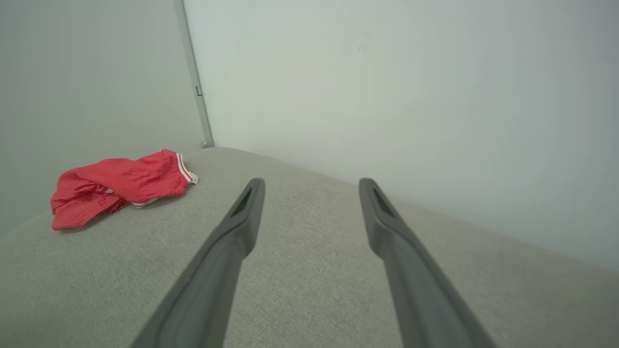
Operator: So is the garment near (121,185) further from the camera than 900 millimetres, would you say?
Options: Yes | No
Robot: No
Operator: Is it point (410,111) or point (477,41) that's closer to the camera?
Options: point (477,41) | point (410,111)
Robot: point (477,41)
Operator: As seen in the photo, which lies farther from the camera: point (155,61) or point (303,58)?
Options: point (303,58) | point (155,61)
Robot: point (155,61)
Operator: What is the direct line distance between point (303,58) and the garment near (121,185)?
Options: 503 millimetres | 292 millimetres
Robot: 503 millimetres
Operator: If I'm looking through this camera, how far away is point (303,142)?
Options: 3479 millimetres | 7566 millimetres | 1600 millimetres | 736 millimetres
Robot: 736 millimetres
